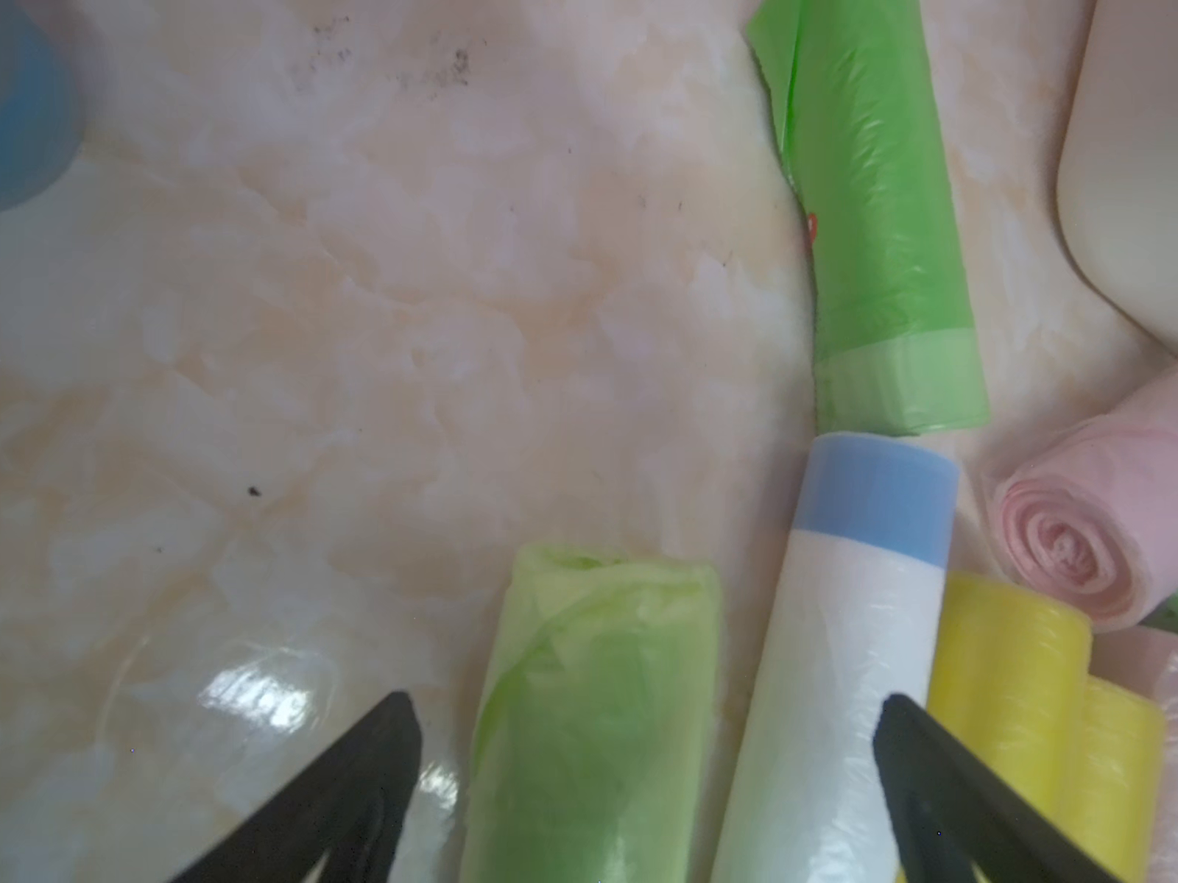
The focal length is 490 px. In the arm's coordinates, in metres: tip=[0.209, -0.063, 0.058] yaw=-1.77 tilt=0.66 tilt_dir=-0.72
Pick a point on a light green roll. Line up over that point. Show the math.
Light green roll: pixel (840, 53)
Spot straight below the gripper: (582, 643)
Gap right in the image ~ 0.070 m
Gap up in the image ~ 0.163 m
Image right, in the arm's axes = (cos(yaw), sin(yaw)) = (cos(-1.77), sin(-1.77)) = (-0.198, -0.980)
Image up, in the arm's axes = (-sin(yaw), cos(yaw)) = (0.980, -0.198)
Move = gap right * image right + gap up * image up = 0.070 * (-0.198, -0.980) + 0.163 * (0.980, -0.198) = (0.146, -0.101) m
Target = tip + move = (0.209, -0.063) + (0.146, -0.101) = (0.355, -0.164) m
Length of the move = sqrt(0.146**2 + (-0.101)**2) = 0.178 m
Lined up to begin with (within 0.02 m)? 0.178 >= 0.02, so no
